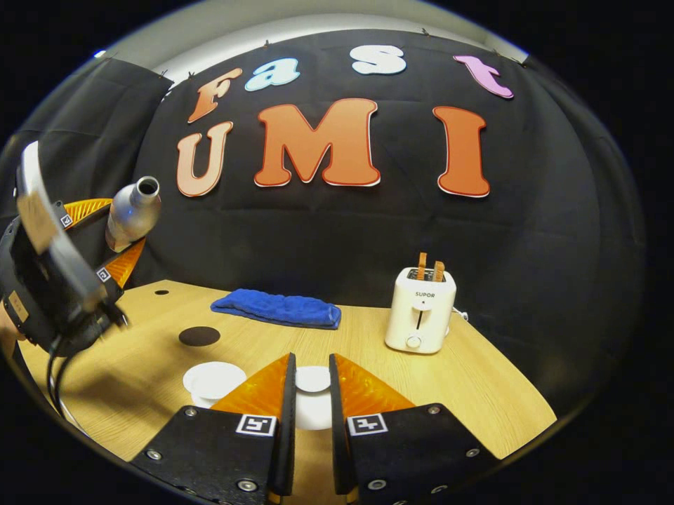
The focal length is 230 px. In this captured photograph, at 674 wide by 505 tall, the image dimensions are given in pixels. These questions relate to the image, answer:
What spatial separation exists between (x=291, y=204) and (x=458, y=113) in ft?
1.996

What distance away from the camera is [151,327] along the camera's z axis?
401mm

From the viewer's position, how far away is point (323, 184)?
619 mm

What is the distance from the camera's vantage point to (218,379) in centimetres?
22.0

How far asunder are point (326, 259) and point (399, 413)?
0.608m

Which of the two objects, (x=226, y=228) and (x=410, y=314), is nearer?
(x=410, y=314)

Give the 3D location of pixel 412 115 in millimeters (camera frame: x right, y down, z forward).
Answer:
(226, -434, 497)

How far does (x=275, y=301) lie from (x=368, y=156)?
55.3 cm

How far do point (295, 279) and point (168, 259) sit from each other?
2.037 feet

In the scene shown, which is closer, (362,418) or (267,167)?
(362,418)

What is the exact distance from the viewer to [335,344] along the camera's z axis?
0.468 metres

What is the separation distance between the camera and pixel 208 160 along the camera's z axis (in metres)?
0.704

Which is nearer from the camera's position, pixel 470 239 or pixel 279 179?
pixel 470 239

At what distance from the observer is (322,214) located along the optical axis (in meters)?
0.641

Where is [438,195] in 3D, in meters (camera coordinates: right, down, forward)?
(0.268, -0.168, 0.530)

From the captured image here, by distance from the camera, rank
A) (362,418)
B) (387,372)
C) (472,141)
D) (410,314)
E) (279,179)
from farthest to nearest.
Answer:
(279,179) → (472,141) → (410,314) → (387,372) → (362,418)

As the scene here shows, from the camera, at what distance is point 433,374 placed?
1.048 feet

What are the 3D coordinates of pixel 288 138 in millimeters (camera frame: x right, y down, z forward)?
(-138, -405, 609)

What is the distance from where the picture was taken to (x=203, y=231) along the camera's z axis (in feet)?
2.440

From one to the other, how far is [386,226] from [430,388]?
1.495 feet

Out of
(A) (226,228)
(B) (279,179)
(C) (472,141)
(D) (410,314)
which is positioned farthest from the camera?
(A) (226,228)

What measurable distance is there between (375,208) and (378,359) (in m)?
0.421

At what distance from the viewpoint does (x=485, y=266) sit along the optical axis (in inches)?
20.70
